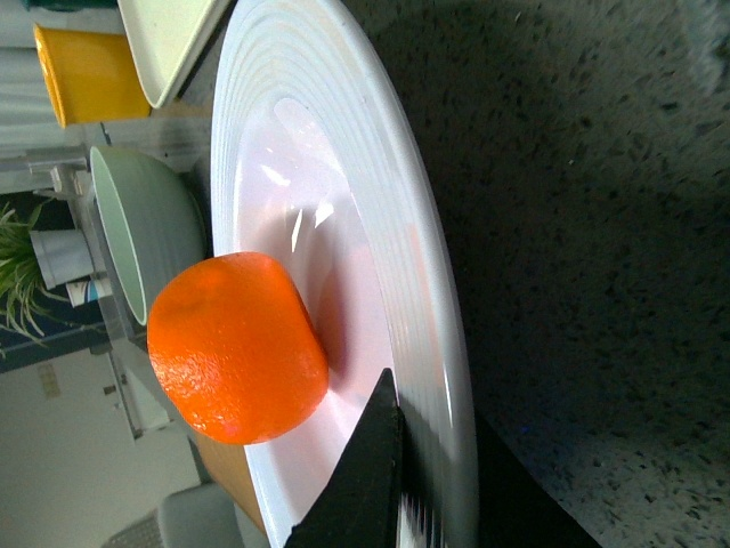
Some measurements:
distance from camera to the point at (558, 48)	0.095 meters
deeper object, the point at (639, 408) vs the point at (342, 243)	the point at (342, 243)
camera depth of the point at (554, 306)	0.111 meters
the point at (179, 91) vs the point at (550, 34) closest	the point at (550, 34)
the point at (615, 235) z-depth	0.095 meters
